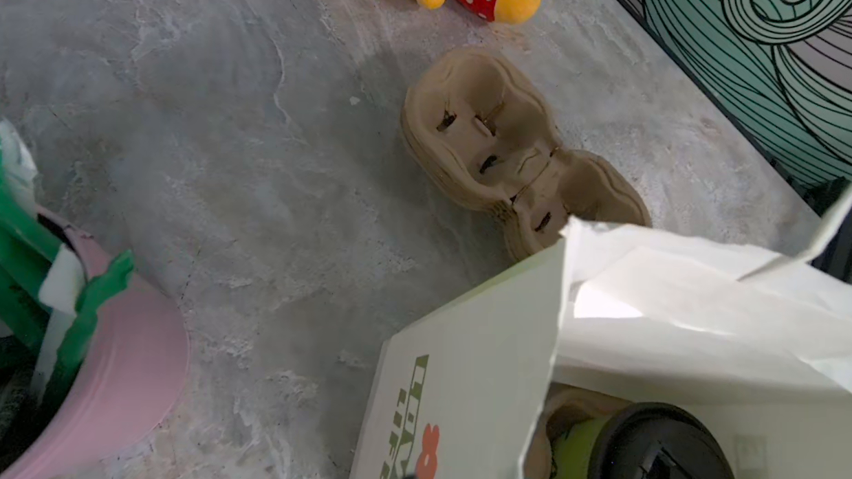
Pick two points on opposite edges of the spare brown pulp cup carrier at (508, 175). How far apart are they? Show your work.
Real size ≈ 9.2 cm
Opposite edges: (473, 210), (556, 129)
Apparent size = √((556 − 473)² + (210 − 129)²) = 116 px
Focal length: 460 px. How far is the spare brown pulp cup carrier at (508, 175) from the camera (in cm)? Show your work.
Distance from the camera = focal length × real size ÷ apparent size = 460 × 9.2 ÷ 116 = 36.5 cm
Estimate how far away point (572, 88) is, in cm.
46.7
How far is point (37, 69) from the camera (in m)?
0.31
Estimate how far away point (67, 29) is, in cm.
32.3
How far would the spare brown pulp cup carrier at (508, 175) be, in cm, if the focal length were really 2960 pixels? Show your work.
Distance from the camera = focal length × real size ÷ apparent size = 2960 × 9.2 ÷ 116 = 234.8 cm
